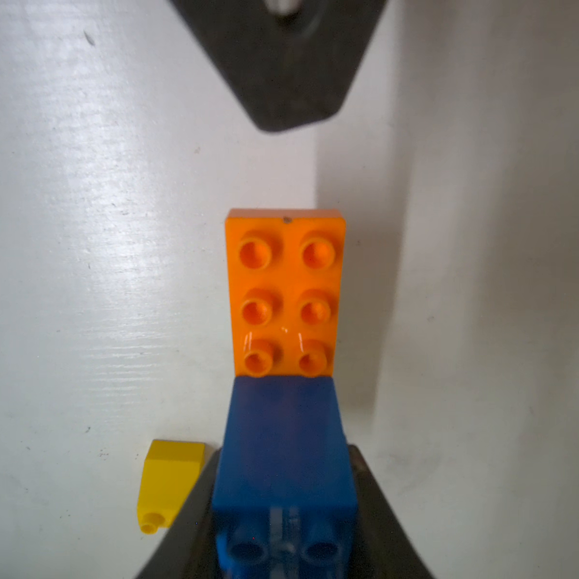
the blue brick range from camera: 8.0 centimetres
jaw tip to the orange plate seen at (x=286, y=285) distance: 5.1 centimetres
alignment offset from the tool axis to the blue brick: Right by 0.1 centimetres, then up by 1.8 centimetres
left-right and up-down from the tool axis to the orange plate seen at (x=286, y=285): Right by 0.2 centimetres, then up by 4.7 centimetres
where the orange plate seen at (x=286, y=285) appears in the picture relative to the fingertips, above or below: Above
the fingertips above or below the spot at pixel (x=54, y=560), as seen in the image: Above
